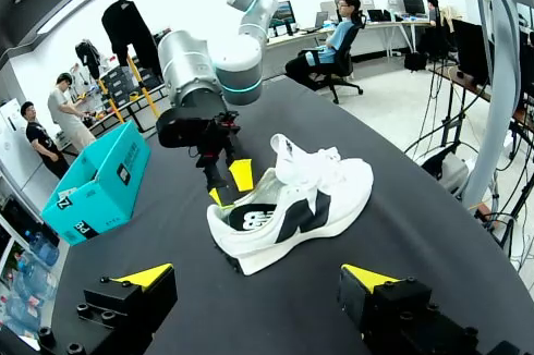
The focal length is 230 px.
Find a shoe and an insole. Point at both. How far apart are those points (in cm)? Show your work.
Shoe: at (310, 197), depth: about 33.0 cm
Insole: at (250, 217), depth: about 34.5 cm
Difference across the image: about 9.3 cm
Depth difference = 34.5 - 33.0 = 1.5 cm
Distance = sqrt(difference across the image^2 + depth difference^2) = sqrt(9.3^2 + 1.5^2) = 9.4 cm
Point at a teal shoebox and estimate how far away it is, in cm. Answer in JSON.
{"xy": [92, 200], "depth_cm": 47.9}
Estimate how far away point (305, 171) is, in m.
0.319
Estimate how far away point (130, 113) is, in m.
3.039
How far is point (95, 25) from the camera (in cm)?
206.5
